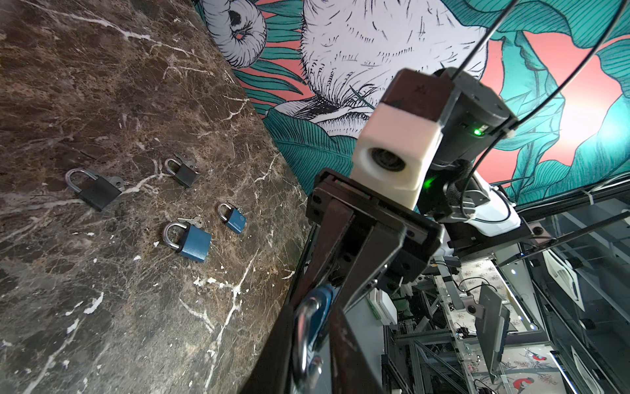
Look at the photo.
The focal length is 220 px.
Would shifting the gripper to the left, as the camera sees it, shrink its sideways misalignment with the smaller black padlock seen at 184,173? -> yes
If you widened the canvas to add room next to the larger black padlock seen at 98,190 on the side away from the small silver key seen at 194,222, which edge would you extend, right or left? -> left
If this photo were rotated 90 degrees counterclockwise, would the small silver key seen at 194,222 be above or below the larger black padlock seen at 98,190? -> above
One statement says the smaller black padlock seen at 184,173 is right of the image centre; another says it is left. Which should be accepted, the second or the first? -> the second
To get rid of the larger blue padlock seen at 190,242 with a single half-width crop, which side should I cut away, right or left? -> left
